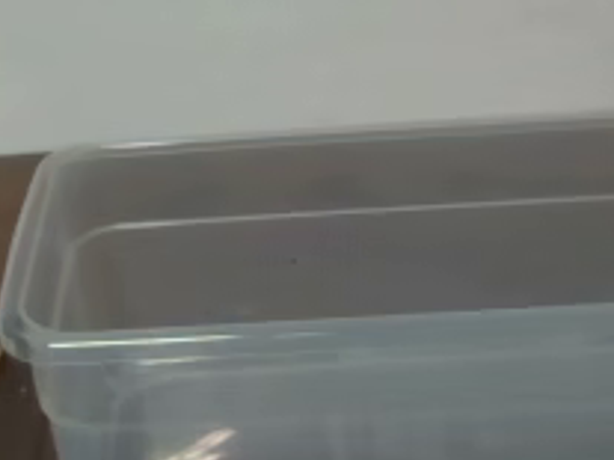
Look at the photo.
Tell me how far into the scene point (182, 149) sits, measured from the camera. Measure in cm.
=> 34.0 centimetres
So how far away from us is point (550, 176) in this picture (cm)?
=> 36.6 centimetres
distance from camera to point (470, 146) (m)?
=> 0.357 metres
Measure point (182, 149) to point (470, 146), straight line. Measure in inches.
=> 4.1 inches
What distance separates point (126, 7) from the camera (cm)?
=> 55.9 centimetres
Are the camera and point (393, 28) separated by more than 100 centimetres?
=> no
